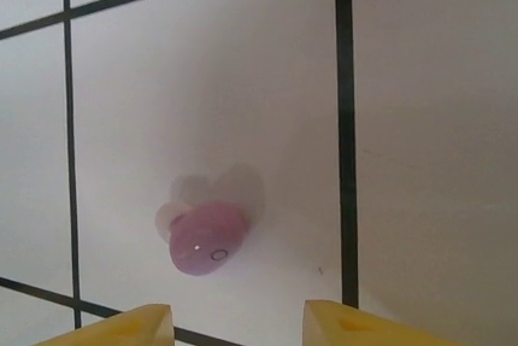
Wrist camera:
Prompt: If I wanted my jaws lined up with the loose earbud @ column 207, row 240, how far would I slide sideways?
Response: 7 mm left

Prompt: Does the TCP fall short of the loose earbud @ column 207, row 240 after 13 mm along its heading?
Response: yes

